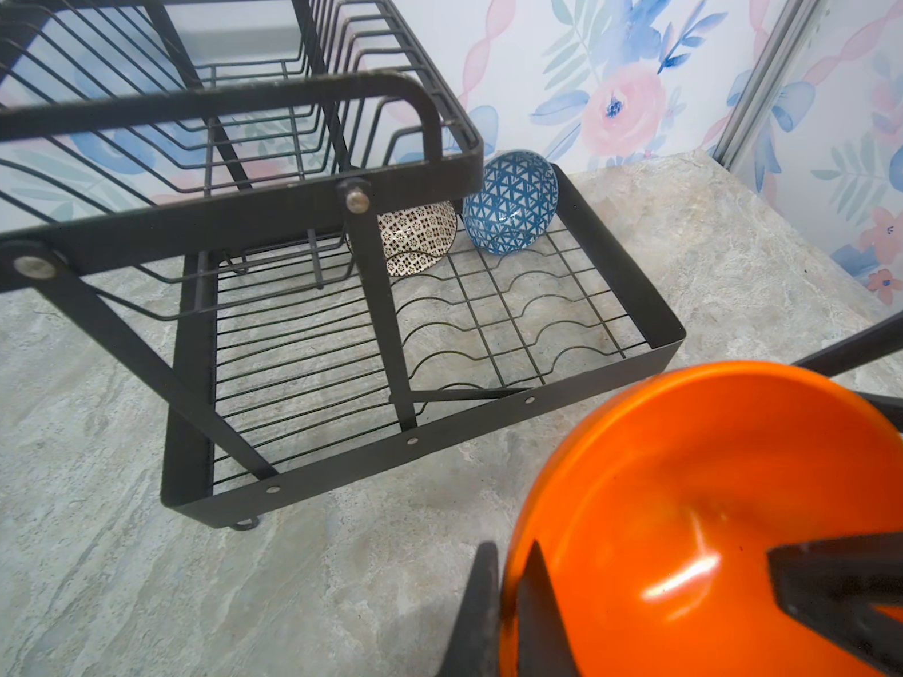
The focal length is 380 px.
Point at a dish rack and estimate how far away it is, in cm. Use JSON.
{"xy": [181, 242], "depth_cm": 13.0}
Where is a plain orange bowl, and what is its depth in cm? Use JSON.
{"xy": [730, 461], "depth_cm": 12.0}
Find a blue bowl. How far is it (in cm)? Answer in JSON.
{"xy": [509, 213], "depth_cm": 48.7}
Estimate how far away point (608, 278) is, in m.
0.434
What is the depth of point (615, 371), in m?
0.335
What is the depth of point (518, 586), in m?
0.079
